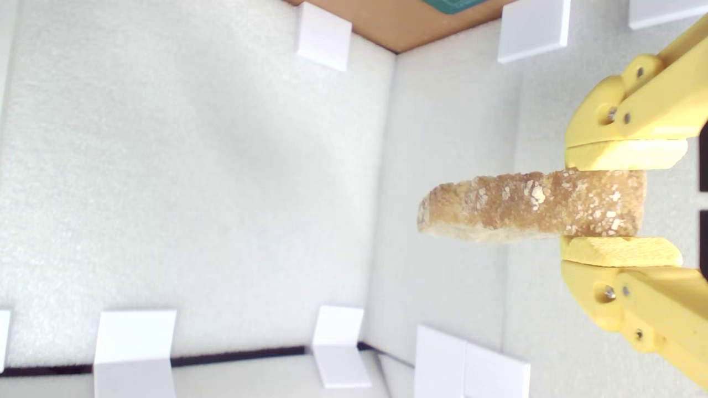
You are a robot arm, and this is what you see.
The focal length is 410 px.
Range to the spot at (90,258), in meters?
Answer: Roughly 0.437 meters
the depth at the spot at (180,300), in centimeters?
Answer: Roughly 49.2 centimeters
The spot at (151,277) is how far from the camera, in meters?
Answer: Roughly 0.472 meters
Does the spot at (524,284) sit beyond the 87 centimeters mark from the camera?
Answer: No
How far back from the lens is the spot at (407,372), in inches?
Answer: Roughly 22.2 inches
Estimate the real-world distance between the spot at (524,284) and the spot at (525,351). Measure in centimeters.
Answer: Roughly 6.9 centimeters
